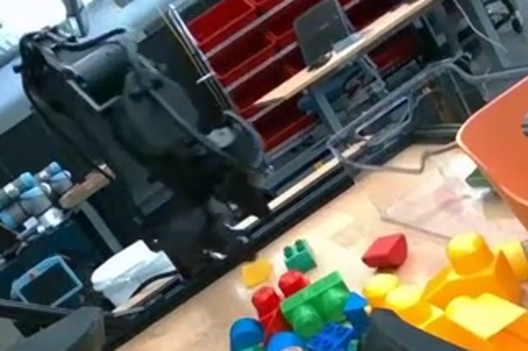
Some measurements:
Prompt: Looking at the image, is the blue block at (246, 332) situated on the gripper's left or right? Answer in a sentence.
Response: The lateral correction needed for the blue block at (246, 332) is to the right.

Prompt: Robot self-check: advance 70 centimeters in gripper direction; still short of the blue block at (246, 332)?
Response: No

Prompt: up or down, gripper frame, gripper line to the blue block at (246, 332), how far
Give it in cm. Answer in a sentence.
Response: Looking through the wrist camera, the vertical separation between the gripper's forward line and the blue block at (246, 332) is 21.2 centimeters down.

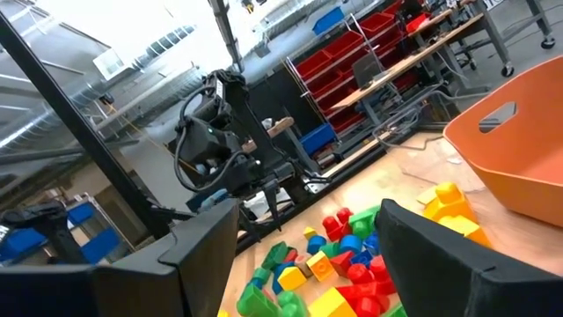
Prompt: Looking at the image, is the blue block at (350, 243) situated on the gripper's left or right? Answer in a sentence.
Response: The lateral correction needed for the blue block at (350, 243) is to the right.

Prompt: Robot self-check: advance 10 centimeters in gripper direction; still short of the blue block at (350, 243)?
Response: Yes

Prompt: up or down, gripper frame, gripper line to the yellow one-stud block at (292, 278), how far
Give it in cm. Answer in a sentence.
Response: Looking through the wrist camera, the vertical separation between the gripper's forward line and the yellow one-stud block at (292, 278) is 29.5 centimeters down.

